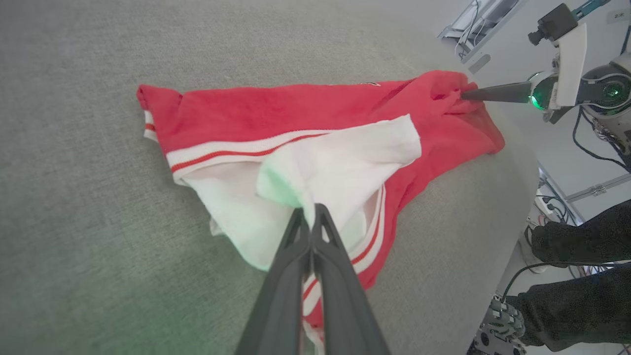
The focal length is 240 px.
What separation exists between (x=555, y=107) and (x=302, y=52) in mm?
322

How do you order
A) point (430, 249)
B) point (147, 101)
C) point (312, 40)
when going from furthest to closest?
point (312, 40) → point (430, 249) → point (147, 101)

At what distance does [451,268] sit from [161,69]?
0.302m

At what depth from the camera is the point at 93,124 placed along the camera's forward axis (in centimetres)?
14.7

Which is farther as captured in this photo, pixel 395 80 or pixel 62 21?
pixel 395 80

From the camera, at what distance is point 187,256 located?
13.2cm

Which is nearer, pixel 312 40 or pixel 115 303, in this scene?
pixel 115 303

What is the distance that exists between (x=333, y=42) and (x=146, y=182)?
0.287m

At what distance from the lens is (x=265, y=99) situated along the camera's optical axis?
0.638 feet

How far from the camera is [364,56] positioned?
337 millimetres

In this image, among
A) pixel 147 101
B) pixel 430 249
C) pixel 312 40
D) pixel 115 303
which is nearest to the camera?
pixel 115 303

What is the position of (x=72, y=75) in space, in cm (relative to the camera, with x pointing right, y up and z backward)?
(-16.8, 6.5, -15.9)

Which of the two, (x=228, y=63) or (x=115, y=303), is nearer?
(x=115, y=303)

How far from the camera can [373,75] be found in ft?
1.043

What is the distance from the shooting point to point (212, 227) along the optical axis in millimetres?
142

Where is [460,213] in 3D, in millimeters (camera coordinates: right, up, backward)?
(157, -48, -260)

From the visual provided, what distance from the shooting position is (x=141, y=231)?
0.129m

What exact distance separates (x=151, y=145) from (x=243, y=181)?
6.8cm

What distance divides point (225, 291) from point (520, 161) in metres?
0.498

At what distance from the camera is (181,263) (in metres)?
0.130

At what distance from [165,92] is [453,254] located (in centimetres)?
27.6

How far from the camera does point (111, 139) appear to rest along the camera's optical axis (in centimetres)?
14.7

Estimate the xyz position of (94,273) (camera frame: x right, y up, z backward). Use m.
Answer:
(-0.108, -0.051, -0.113)
